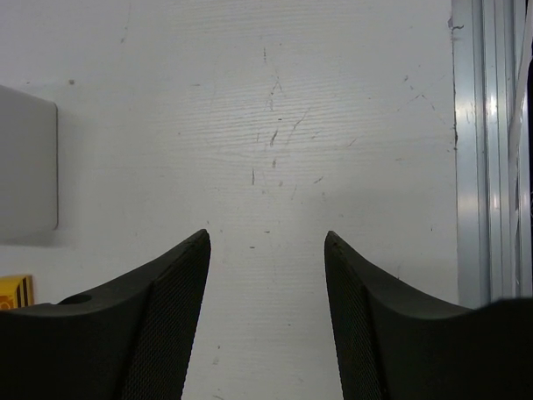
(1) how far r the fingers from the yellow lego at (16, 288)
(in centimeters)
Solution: 36.7
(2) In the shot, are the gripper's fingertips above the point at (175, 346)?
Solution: yes
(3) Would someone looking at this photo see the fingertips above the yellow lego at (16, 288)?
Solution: yes
